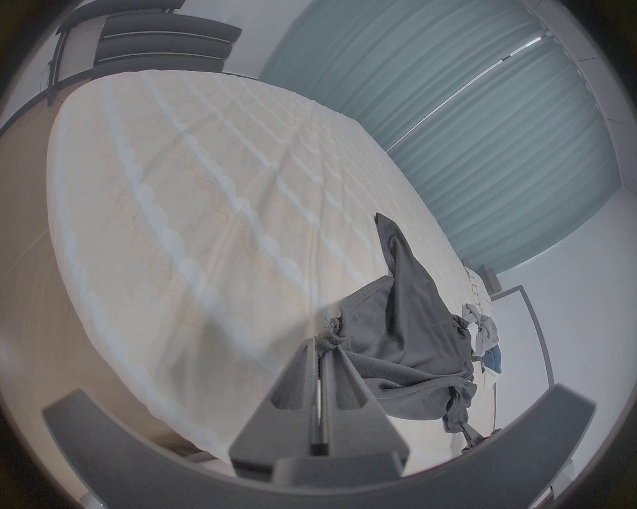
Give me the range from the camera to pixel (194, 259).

11.1 centimeters.

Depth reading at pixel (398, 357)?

I'd estimate 18.3 centimeters.

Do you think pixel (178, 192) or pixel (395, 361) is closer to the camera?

Pixel (178, 192) is nearer the lens.

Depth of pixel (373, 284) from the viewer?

Around 23.0 centimeters.

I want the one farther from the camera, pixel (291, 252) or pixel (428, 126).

It would be pixel (428, 126).

